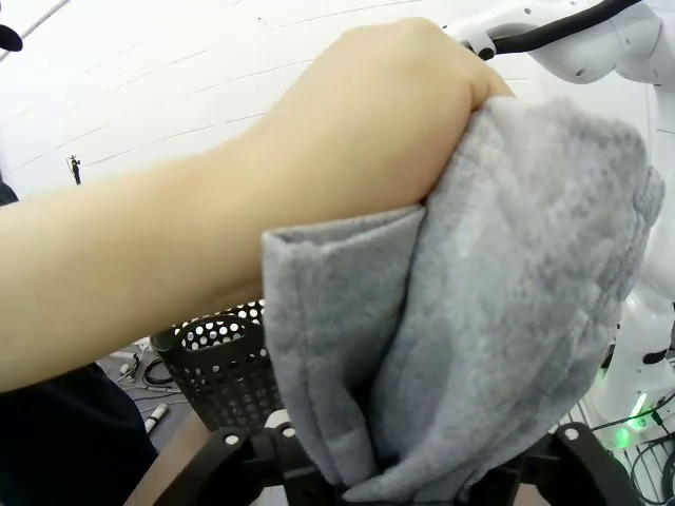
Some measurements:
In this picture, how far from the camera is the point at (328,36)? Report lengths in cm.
Depth: 149.8 centimeters.
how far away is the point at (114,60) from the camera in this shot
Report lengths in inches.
It's roughly 66.1 inches from the lens.
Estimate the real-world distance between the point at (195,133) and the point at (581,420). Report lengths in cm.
About 190.9 centimeters.
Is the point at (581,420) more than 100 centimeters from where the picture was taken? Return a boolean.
False
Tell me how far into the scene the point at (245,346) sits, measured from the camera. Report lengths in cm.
I'd estimate 45.8 centimeters.
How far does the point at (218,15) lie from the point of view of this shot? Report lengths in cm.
It's 152.1 centimeters away.
